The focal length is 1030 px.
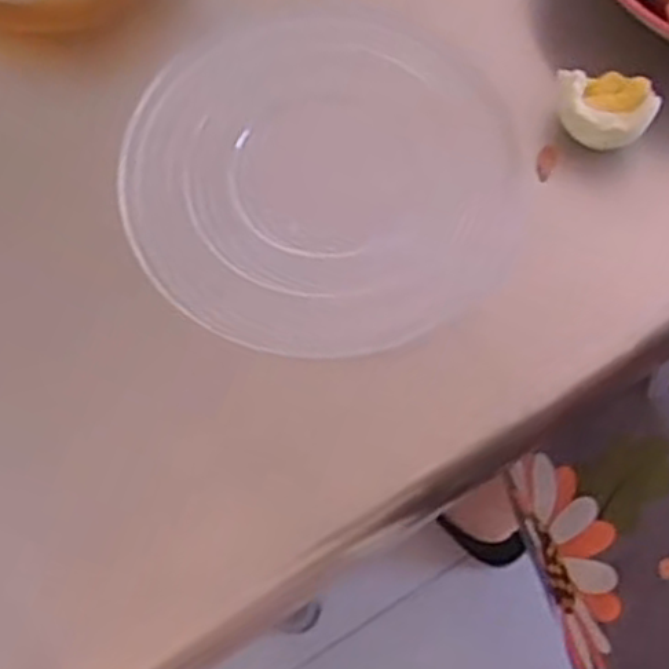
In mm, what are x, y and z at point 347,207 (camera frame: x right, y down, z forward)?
(6, -56, 450)

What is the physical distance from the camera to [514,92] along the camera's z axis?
48.8 centimetres

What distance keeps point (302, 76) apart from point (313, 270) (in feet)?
0.302

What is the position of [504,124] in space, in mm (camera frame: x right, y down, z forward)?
(80, -99, 480)

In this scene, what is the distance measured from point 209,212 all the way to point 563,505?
24.8cm

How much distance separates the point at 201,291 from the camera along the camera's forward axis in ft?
1.424

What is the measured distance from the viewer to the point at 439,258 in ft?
1.474

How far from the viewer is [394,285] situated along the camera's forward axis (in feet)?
1.455

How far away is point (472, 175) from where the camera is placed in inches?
18.33

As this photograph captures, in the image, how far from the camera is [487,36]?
0.498 m

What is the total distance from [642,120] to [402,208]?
0.361ft

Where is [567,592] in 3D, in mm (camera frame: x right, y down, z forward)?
(127, 139, 558)

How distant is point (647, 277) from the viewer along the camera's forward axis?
456 mm

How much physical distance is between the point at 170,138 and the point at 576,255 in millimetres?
186

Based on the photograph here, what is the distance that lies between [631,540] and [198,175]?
0.279 metres

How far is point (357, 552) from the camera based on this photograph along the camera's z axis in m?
0.421

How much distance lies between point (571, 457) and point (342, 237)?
0.183 meters

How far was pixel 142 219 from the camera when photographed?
1.441 ft
